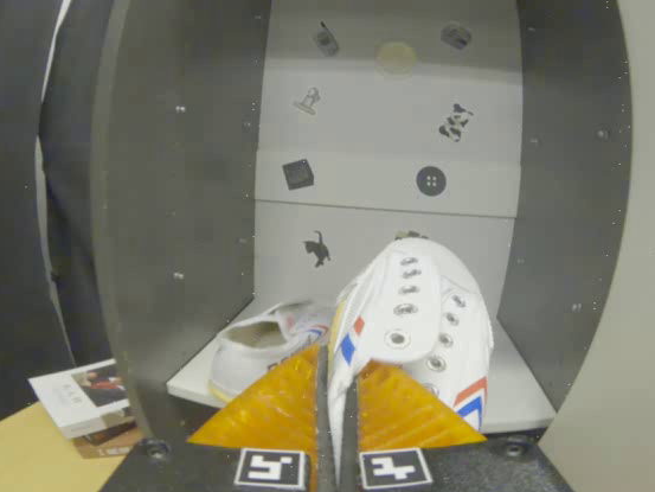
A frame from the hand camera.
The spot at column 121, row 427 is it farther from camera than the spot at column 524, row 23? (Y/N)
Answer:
Y.
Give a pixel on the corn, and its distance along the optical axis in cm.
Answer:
Not in the image.
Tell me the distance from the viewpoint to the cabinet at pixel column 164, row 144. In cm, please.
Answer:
About 27.3 centimeters.
